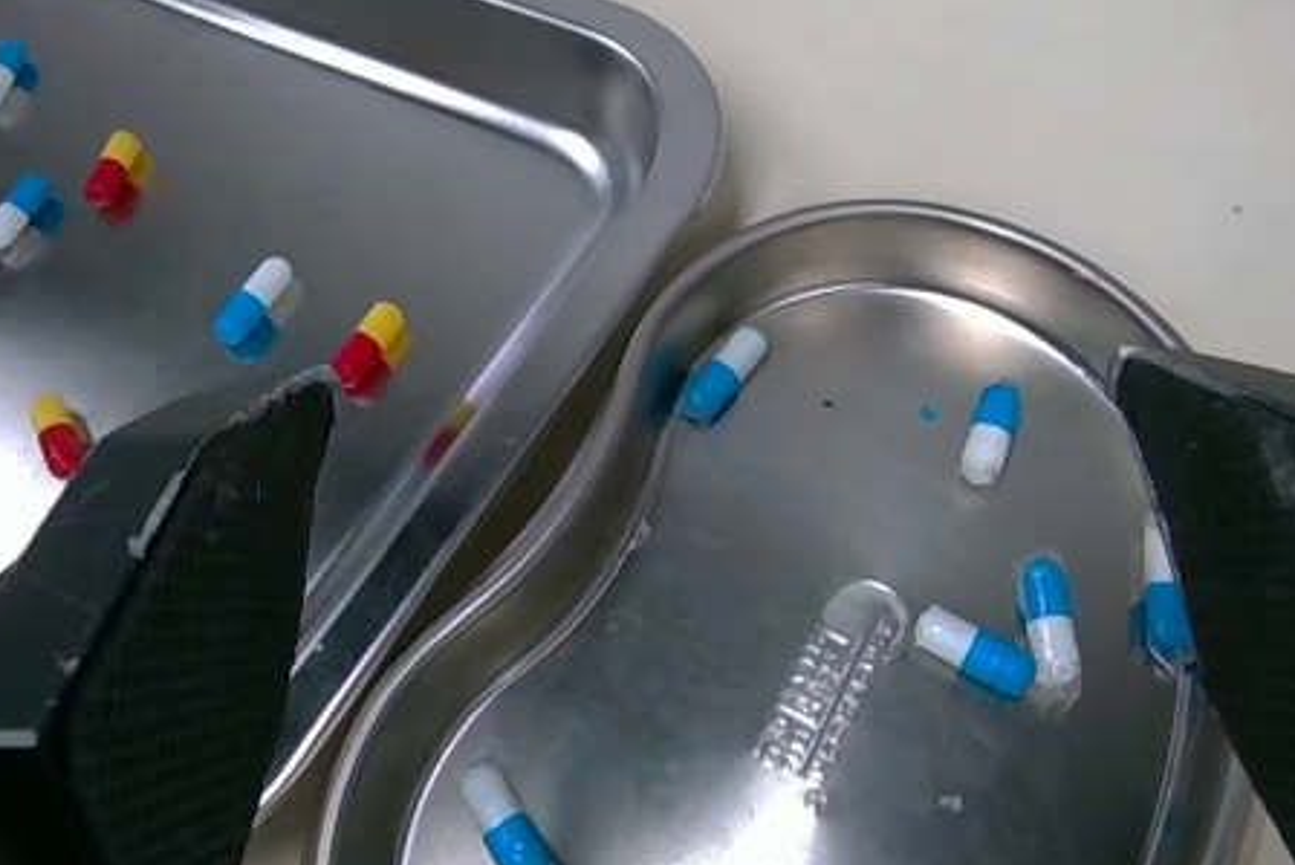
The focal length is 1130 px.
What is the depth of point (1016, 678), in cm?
17.6
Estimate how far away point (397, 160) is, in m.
0.267
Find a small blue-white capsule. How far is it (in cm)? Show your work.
Pixel: (738, 360)
Edges: (687, 418), (762, 334)
Span in pixels = √((762 − 687)² + (418 − 334)²) = 113 px
Physical span ≈ 2.1 cm
Depth = focal length × physical span / span in pixels = 1130 × 2.1 / 113 = 21.0 cm
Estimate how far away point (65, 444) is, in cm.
22.6
